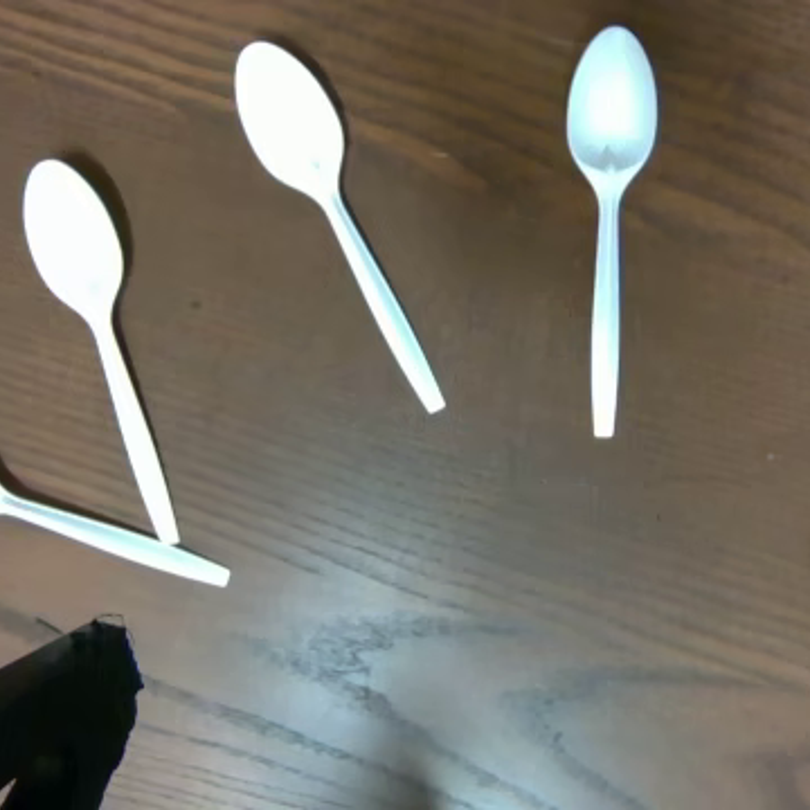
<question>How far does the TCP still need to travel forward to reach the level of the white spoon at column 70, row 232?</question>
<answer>24 centimeters</answer>
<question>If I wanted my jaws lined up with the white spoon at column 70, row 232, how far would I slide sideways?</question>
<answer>17 centimeters to the left</answer>
